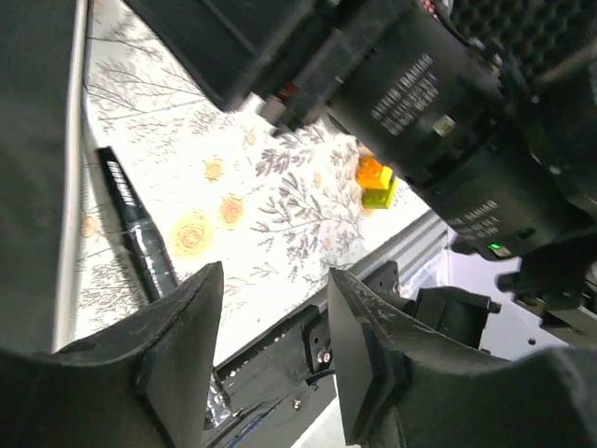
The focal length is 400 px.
- the spot at column 409, row 403 range from camera: 6.1 cm
- the spot at column 305, row 165 depth: 39.3 cm
- the spot at column 127, row 329 ↔ the spot at column 305, row 165 distance: 32.1 cm
- the spot at column 287, row 142–the spot at column 409, row 403 distance: 32.7 cm
- more distant: the spot at column 480, row 134 or the spot at column 127, row 329: the spot at column 480, row 134
- more distant of the spot at column 287, row 142 / the spot at column 482, row 251: the spot at column 287, row 142
- range the spot at column 182, row 111 to the spot at column 480, row 134: 20.3 cm
- the spot at column 182, row 111 observed depth: 28.0 cm
